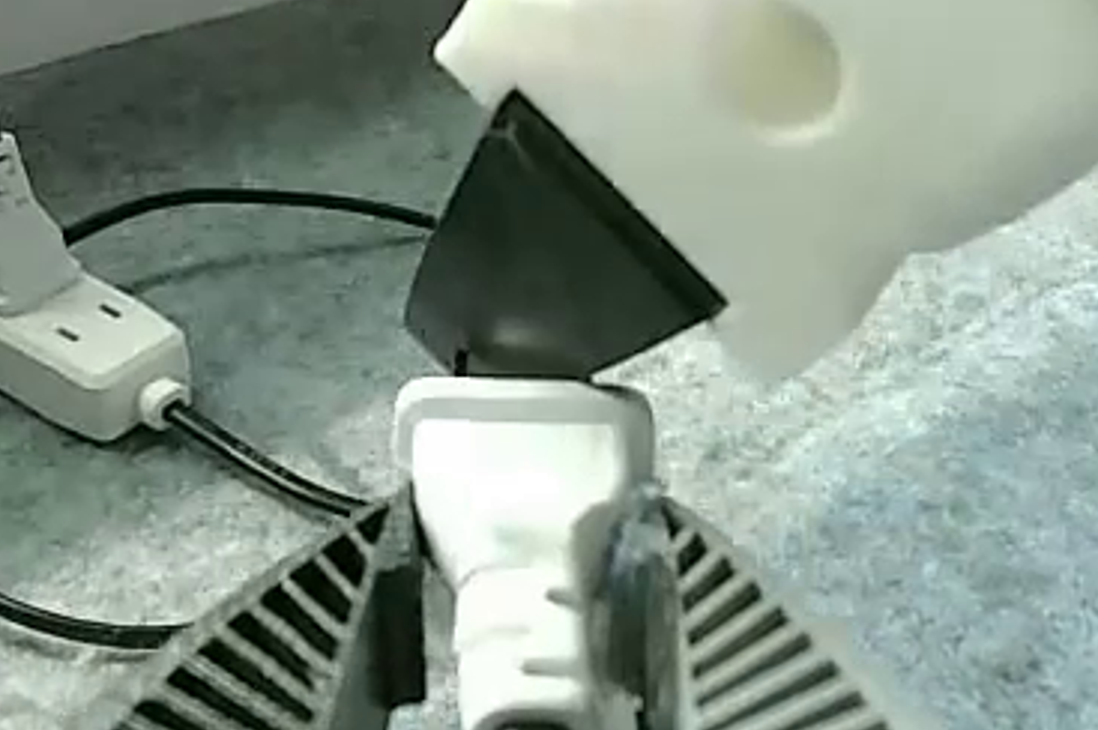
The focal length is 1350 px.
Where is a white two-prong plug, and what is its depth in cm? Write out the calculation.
Pixel: (519, 465)
Opposite edges: (513, 381), (583, 715)
Apparent span = sqrt((583 - 513)^2 + (715 - 381)^2) = 341 px
True span ≈ 3.2 cm
Distance = focal length * true span / apparent span = 1350 * 3.2 / 341 = 12.7 cm
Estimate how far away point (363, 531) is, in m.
0.125
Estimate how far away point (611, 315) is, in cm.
11.6
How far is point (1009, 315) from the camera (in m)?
0.355
